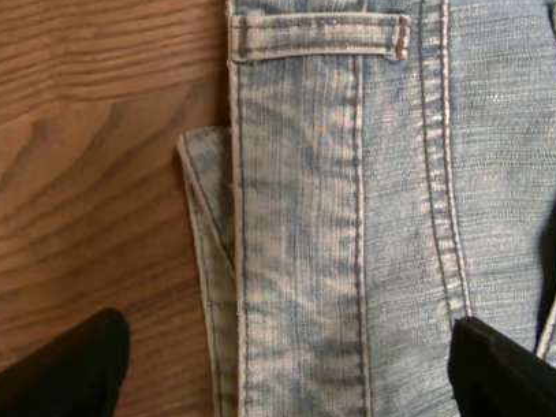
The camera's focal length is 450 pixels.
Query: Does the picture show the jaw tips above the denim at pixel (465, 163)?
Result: No.
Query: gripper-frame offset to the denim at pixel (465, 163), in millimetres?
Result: 58 millimetres to the right; 12 millimetres up; 62 millimetres forward.
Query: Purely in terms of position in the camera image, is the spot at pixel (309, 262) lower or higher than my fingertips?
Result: Higher.
